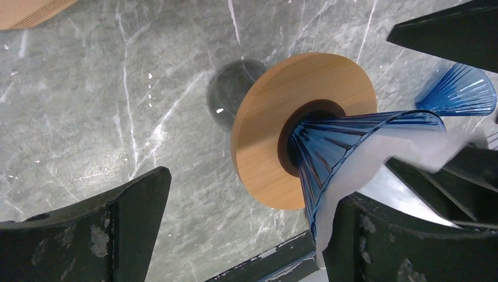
What distance lies between the round wooden collar and the tips of the gripper (centimetres)? -> 8.0
Is the blue ribbed cone dripper seen at 462,95 less than 96 cm from the gripper's fingertips? Reply YES or NO. -> YES
